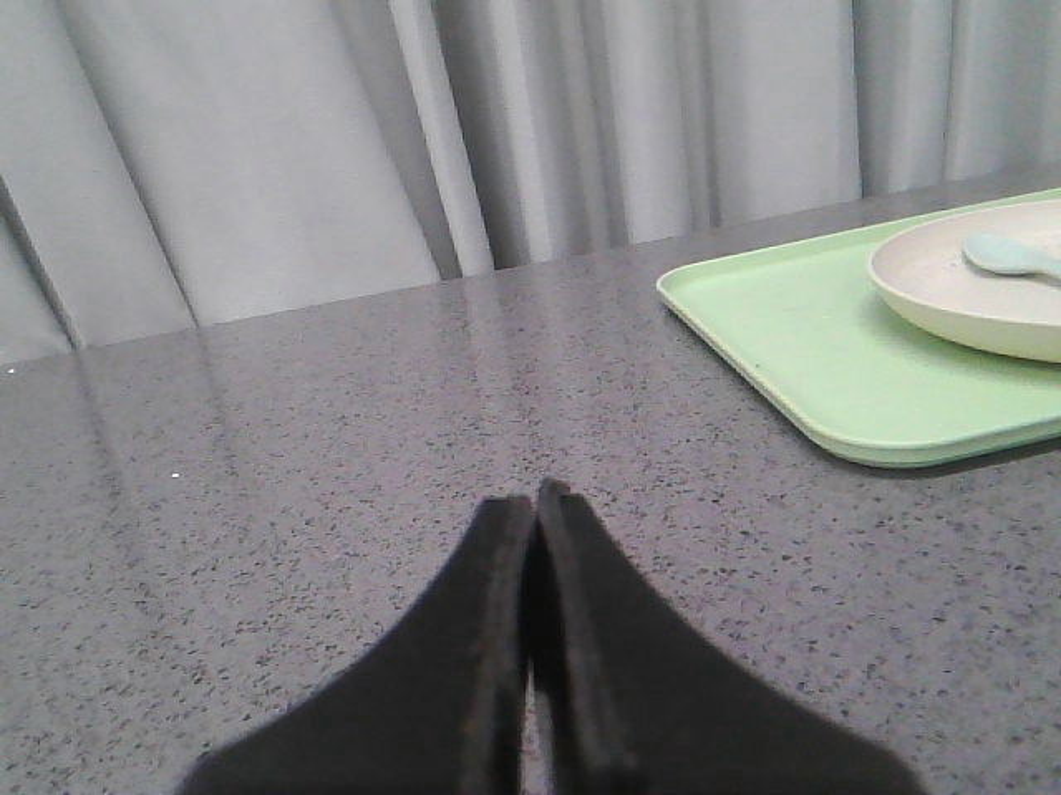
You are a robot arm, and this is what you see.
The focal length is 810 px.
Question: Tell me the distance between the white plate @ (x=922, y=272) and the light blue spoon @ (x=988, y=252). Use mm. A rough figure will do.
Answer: 37

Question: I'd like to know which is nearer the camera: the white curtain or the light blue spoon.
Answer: light blue spoon

